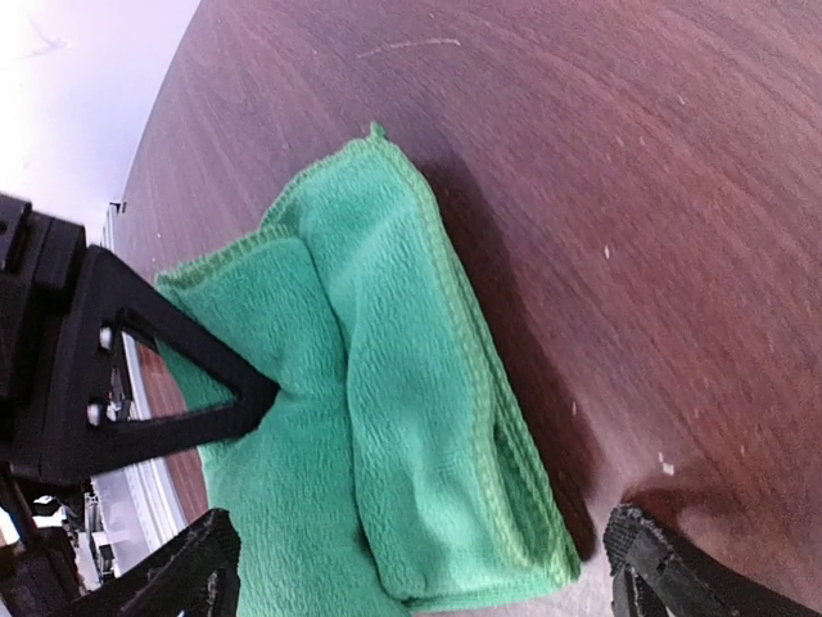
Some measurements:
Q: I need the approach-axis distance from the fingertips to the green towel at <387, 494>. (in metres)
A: 0.023 metres
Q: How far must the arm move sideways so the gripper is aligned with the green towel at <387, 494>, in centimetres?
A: left: 1.0 centimetres
